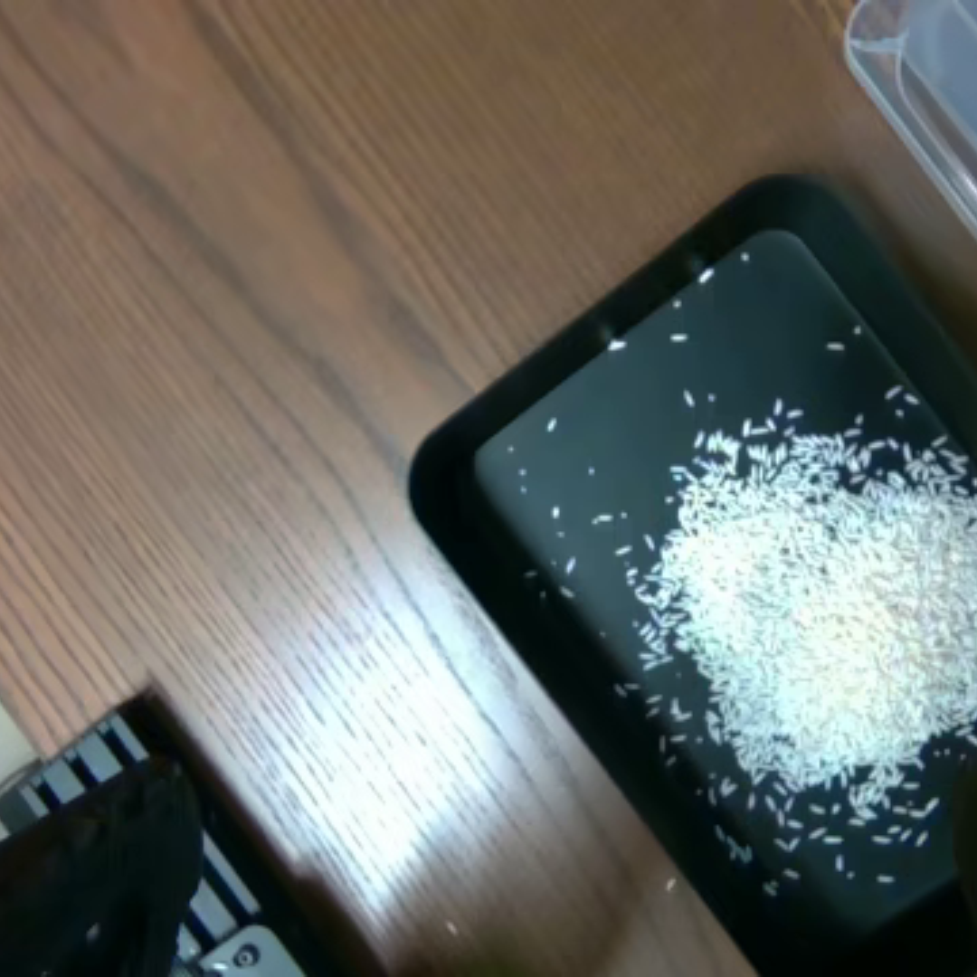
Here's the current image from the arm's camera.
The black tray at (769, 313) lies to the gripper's right.
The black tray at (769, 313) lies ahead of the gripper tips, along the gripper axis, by 26.7 centimeters.
